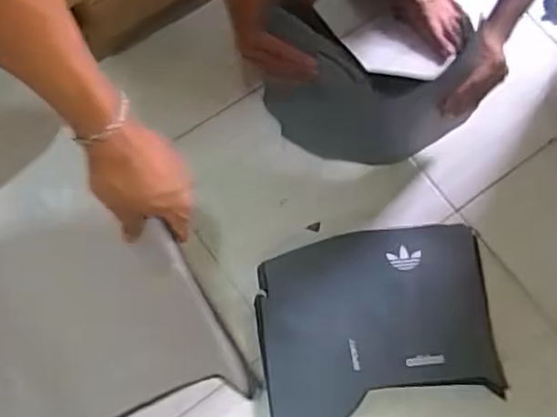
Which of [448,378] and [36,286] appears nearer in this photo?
[36,286]

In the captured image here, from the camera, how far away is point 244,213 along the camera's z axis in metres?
1.056

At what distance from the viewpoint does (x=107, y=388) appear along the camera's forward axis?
1.942ft

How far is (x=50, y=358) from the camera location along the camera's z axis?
0.585 m

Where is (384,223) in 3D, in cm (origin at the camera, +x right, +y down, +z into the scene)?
(17.5, 2.5, 105.0)

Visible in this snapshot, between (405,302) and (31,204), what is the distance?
2.066 feet

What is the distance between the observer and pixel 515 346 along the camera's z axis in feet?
3.360

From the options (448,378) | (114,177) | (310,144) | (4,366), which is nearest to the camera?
(114,177)

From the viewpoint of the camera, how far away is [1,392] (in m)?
0.565

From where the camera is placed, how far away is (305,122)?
107.7 cm

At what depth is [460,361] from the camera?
3.226 ft

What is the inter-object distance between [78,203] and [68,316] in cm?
11.0

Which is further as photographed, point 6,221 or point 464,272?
point 464,272

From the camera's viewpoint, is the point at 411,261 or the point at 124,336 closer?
the point at 124,336

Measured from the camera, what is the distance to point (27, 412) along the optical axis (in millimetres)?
567

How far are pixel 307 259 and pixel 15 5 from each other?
732 millimetres

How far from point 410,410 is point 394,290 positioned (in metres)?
0.187

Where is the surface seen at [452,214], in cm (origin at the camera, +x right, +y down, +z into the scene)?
(29.1, 1.0, 106.5)

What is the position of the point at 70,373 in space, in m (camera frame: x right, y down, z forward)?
(-0.199, 0.158, 0.587)

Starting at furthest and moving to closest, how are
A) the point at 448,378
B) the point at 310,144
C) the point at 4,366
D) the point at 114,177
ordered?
1. the point at 310,144
2. the point at 448,378
3. the point at 4,366
4. the point at 114,177

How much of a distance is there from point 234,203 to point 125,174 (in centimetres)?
59.5

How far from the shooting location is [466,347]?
3.251 ft

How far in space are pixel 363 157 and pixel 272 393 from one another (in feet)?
1.394
